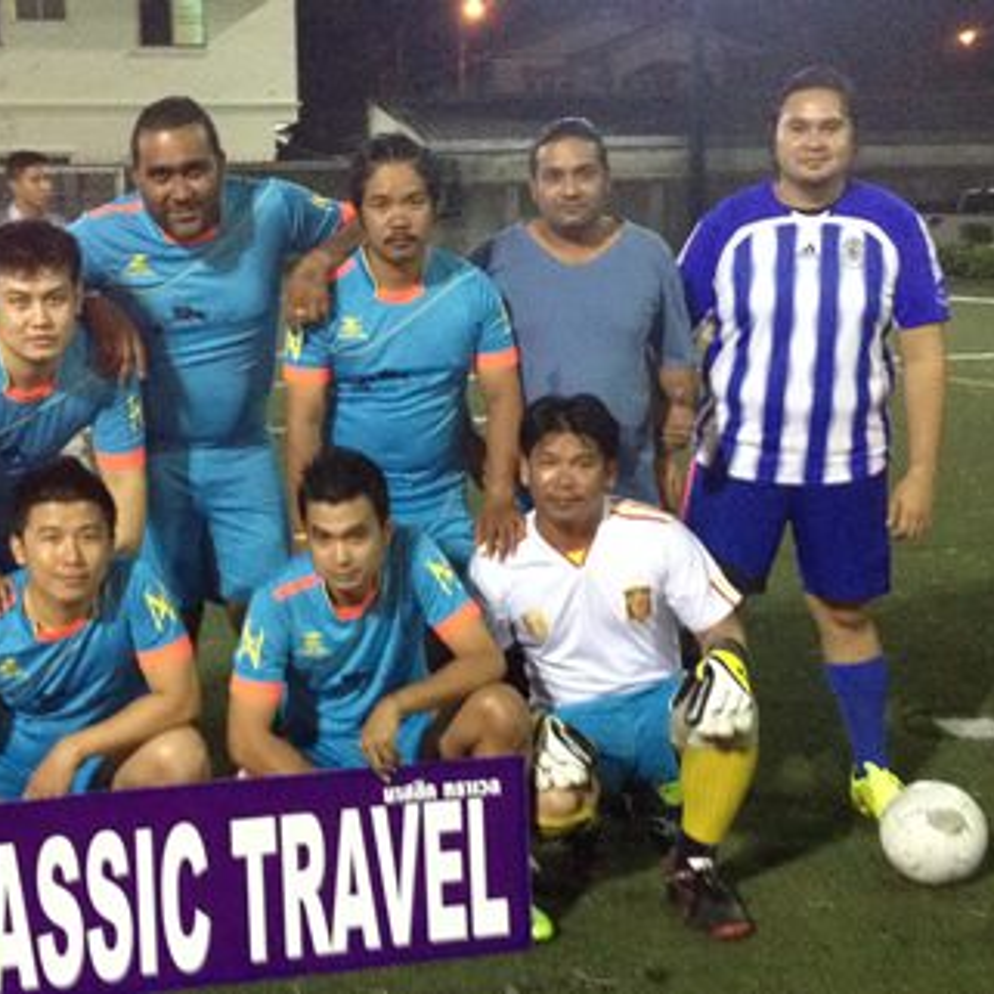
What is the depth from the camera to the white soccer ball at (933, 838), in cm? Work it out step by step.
Edges: (878, 832), (989, 832)
Actual size across the line of sight ≈ 26.4 cm
Apparent size = 989 - 878 = 111 px
Focal length ≈ 1580 px
Depth = focal length × actual size / apparent size = 1580 × 26.4 / 111 = 375.8 cm
